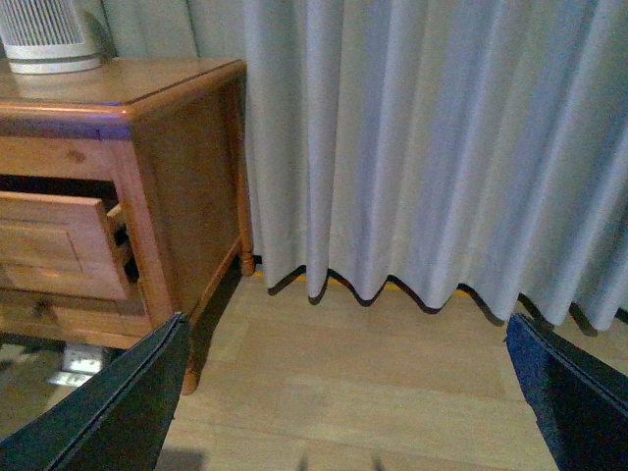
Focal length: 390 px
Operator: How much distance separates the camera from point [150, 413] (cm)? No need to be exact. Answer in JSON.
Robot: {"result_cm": 8}
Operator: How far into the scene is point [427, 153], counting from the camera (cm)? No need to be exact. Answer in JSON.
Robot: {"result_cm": 74}
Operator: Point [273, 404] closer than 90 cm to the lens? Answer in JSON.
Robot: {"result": true}
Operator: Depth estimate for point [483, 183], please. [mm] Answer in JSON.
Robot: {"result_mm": 713}
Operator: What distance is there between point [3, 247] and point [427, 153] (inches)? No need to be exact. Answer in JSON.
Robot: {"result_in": 27}
